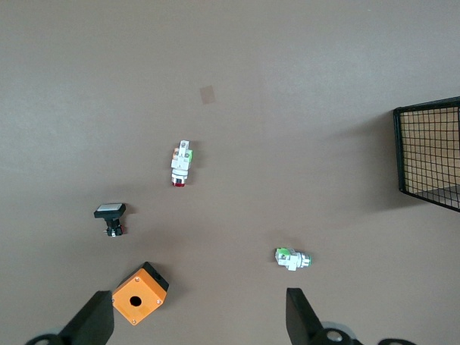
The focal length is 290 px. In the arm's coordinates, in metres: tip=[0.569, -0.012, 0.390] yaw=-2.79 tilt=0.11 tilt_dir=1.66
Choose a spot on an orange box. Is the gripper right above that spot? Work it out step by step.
Orange box: pixel (140, 293)
Where the gripper would land: (220, 177)
Gap right in the image: about -0.146 m
Gap up in the image: about -0.198 m
Image right, in the arm's axes = (cos(yaw), sin(yaw)) = (cos(-2.79), sin(-2.79)) = (-0.939, -0.344)
Image up, in the arm's axes = (-sin(yaw), cos(yaw)) = (0.344, -0.939)
Move = gap right * image right + gap up * image up = -0.146 * (-0.939, -0.344) + (-0.198) * (0.344, -0.939) = (0.069, 0.236) m
Target = tip + move = (0.569, -0.012) + (0.069, 0.236) = (0.638, 0.224) m
Length of the move = sqrt(0.069^2 + 0.236^2) = 0.246 m
Lined up (within 0.02 m)? 0.246 >= 0.02, so no
